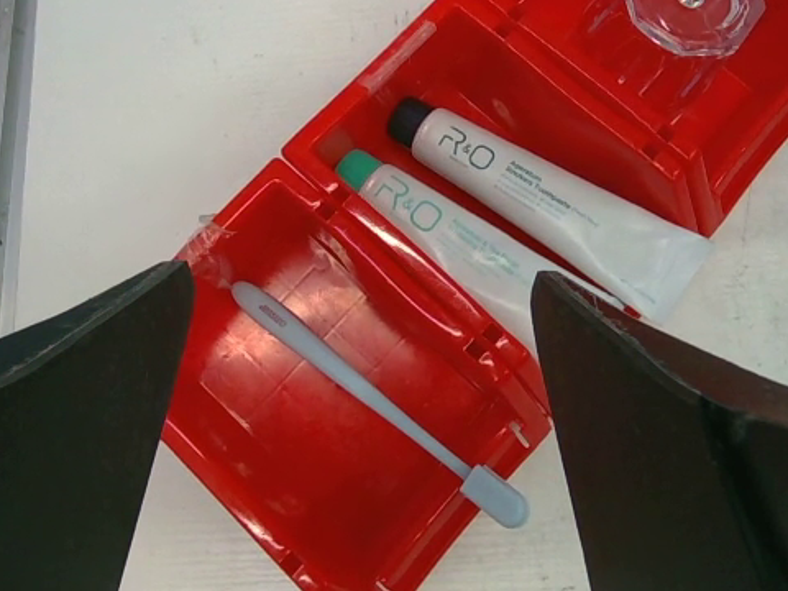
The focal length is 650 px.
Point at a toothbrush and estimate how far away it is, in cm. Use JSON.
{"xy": [485, 488], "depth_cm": 27.2}
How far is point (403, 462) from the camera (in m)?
0.33
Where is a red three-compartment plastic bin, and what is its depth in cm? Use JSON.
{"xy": [357, 513], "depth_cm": 32.1}
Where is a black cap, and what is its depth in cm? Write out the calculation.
Position in the image: (411, 110)
Edges: (396, 139), (419, 101)
Apparent size = √((419 − 396)² + (139 − 101)²) = 44 px
True size ≈ 2.3 cm
Distance from the camera = focal length × true size / apparent size = 650 × 2.3 / 44 = 34.0 cm
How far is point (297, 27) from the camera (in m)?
0.39
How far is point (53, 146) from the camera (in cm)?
37.5
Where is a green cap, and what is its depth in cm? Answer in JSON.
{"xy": [357, 166], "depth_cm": 33.6}
